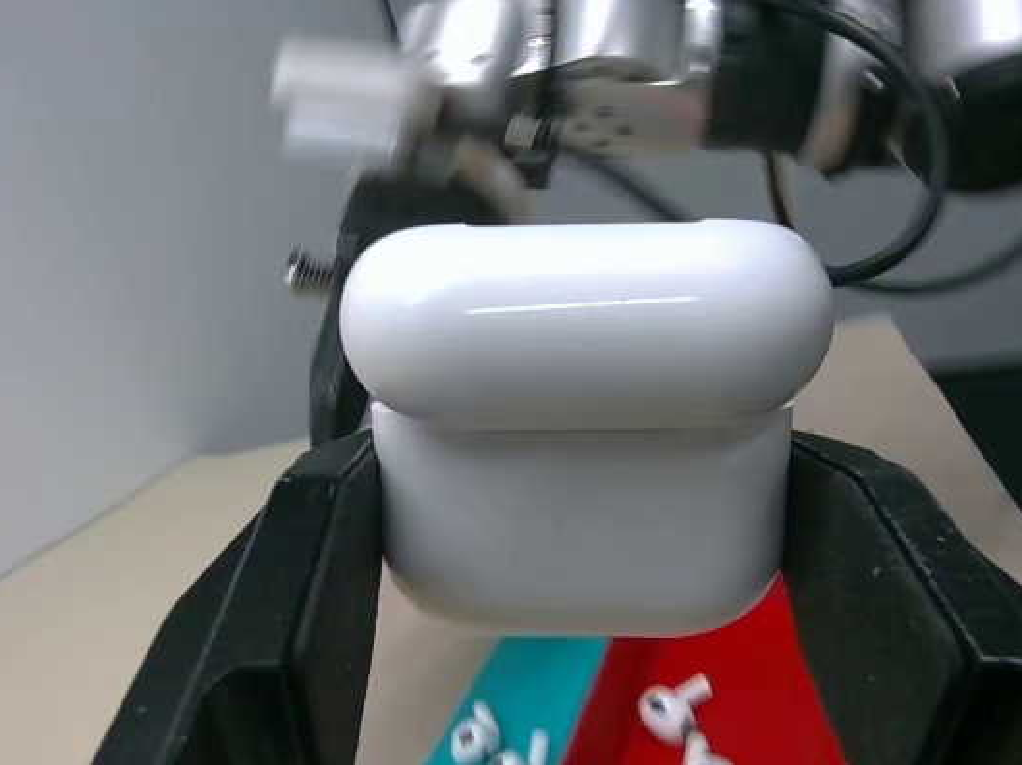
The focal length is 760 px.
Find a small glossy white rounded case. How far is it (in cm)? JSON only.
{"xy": [585, 388], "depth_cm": 7.5}
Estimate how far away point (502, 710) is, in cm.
29.3
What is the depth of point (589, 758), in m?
0.235
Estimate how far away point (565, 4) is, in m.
0.274
